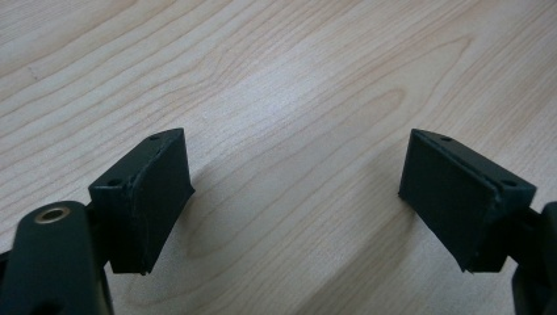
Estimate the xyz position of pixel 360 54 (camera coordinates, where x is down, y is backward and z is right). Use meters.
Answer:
(-0.048, -0.133, 0.038)

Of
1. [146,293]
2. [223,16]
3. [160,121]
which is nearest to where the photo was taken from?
[146,293]

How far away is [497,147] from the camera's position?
11.5cm

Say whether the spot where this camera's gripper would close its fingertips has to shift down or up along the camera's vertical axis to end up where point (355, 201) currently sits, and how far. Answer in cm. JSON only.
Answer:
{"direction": "down", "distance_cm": 2.1}

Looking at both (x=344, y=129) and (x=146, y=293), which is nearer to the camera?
(x=146, y=293)

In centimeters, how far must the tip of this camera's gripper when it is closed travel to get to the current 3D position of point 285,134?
1.0

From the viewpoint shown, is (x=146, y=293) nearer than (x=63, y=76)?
Yes

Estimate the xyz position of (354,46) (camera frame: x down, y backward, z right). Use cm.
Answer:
(-5.3, -13.5, 3.6)

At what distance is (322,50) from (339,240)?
87 millimetres

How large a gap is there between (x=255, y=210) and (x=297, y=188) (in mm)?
18

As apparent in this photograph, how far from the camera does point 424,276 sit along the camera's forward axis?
0.314 feet

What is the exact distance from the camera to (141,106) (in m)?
0.120

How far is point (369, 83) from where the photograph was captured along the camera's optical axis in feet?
0.416

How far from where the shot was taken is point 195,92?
123mm

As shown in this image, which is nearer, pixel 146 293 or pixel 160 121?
pixel 146 293

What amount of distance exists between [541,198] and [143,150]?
0.140 metres

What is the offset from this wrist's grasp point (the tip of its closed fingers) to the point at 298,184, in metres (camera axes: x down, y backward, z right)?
(0.015, 0.000, 0.003)

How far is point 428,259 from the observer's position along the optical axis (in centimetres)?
9.8

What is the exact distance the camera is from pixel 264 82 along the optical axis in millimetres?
126

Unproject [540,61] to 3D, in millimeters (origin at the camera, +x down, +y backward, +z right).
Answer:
(-46, -134, 124)

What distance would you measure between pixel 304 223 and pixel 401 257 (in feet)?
0.116

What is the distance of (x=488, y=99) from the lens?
125 millimetres

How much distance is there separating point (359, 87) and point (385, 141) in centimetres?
2.8

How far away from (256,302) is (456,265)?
0.069m

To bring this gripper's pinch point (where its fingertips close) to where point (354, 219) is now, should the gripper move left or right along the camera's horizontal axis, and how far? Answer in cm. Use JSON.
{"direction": "right", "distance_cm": 2.2}

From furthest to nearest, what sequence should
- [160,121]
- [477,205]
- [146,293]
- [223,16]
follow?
1. [223,16]
2. [160,121]
3. [146,293]
4. [477,205]

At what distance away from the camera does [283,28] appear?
0.139 m
